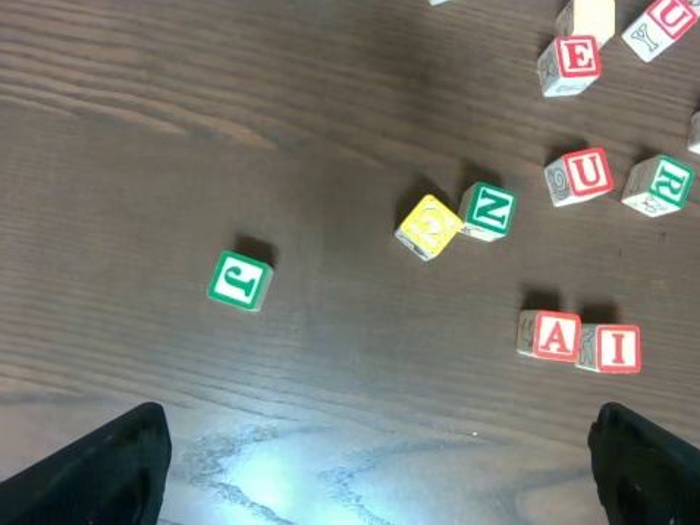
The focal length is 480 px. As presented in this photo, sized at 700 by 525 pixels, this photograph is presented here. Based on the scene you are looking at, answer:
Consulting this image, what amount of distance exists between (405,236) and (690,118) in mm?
246

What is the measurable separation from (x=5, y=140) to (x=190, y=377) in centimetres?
20.2

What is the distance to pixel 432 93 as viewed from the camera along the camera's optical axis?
343 millimetres

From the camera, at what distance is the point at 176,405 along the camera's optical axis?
316 mm

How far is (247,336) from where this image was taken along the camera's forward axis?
321 millimetres

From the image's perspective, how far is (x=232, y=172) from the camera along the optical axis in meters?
0.332

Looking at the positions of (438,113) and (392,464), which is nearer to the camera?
(392,464)

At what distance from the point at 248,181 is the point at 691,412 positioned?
0.356m

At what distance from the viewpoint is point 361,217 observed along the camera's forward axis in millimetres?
332

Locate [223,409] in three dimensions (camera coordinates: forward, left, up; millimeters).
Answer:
(316, 82, -97)

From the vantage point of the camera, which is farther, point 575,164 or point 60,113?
point 60,113

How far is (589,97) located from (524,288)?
0.154 metres

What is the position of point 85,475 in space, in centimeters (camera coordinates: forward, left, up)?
(7.4, 4.0, -3.2)

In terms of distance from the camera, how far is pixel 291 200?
1.087 feet

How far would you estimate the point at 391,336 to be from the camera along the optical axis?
32.5 centimetres

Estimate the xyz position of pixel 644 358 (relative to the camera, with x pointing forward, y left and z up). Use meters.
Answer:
(0.329, -0.212, -0.069)

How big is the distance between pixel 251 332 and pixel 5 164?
198 millimetres

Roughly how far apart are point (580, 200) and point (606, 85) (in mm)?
104

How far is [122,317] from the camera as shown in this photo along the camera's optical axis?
1.049ft

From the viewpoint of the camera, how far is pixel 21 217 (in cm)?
32.4
